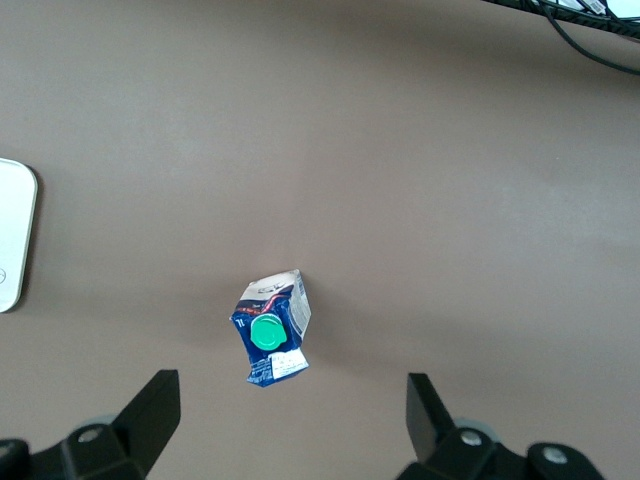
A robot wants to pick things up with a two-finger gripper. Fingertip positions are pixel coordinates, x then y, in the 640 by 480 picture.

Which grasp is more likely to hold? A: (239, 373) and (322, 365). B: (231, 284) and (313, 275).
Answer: A

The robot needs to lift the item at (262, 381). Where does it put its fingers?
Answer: [[237, 343], [305, 323]]

